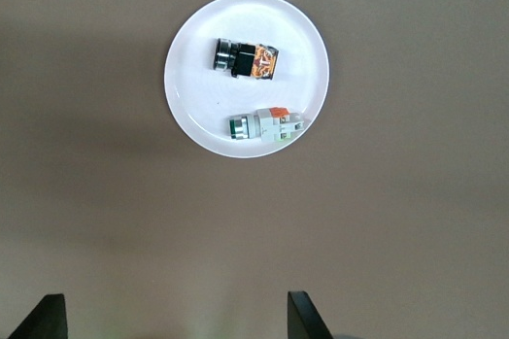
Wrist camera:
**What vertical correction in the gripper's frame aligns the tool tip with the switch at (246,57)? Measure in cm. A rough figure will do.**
Up by 14 centimetres

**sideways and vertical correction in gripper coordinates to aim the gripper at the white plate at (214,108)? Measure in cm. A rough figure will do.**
Right by 3 centimetres, up by 9 centimetres

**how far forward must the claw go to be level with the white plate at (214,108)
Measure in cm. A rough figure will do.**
Around 30 centimetres

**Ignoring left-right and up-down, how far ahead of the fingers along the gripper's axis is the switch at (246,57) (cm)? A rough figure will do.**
Around 25 centimetres

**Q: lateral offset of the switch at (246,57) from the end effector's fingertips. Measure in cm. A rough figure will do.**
Right by 6 centimetres

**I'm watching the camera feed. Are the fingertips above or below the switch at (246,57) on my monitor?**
Below

